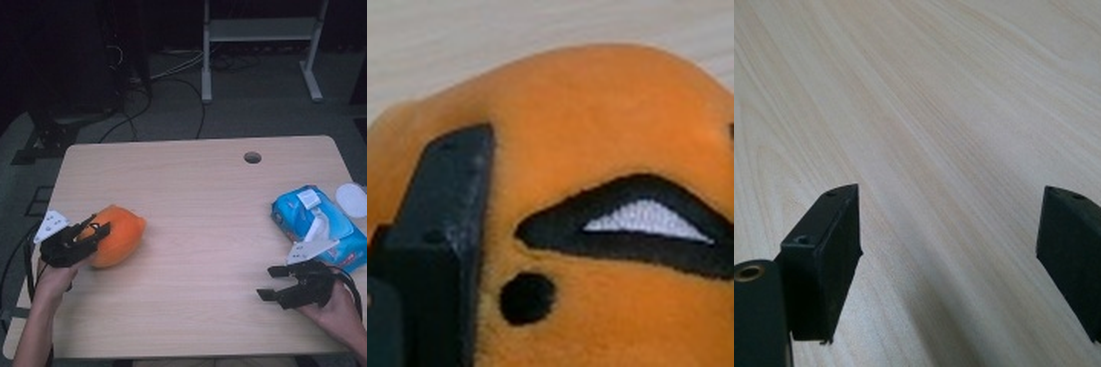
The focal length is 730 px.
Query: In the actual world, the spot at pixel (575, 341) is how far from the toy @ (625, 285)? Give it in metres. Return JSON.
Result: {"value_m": 0.009}
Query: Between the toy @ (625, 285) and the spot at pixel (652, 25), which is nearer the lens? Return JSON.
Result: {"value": "toy @ (625, 285)"}
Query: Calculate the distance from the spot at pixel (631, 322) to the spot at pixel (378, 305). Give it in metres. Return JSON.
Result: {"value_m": 0.028}
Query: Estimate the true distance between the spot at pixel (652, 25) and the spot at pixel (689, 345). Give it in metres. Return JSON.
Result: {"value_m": 0.294}
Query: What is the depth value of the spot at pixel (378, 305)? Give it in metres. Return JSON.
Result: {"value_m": 0.069}
